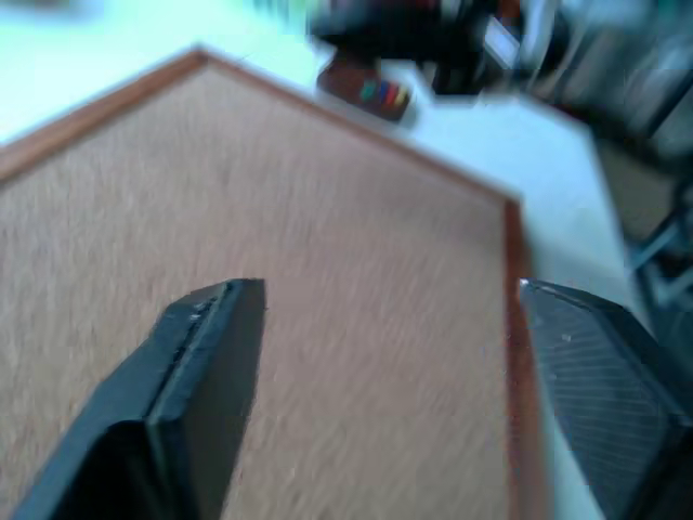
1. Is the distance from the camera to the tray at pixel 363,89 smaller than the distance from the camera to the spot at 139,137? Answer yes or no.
No.
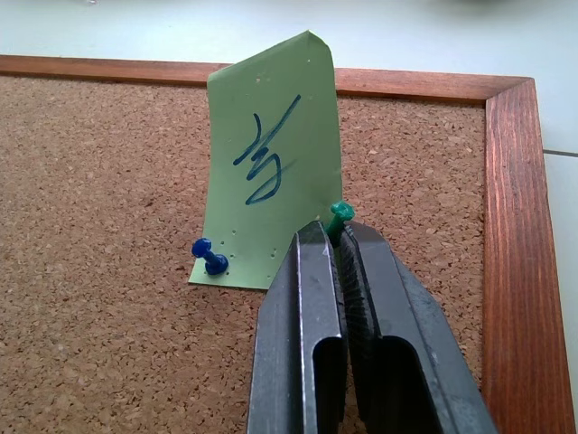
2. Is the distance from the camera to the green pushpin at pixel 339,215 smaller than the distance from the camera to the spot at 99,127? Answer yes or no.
Yes.
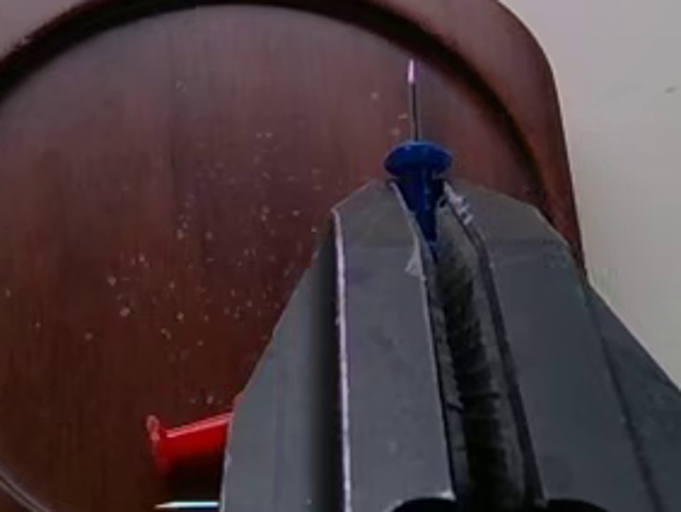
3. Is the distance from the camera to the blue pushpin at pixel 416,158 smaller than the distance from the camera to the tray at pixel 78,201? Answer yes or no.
Yes.
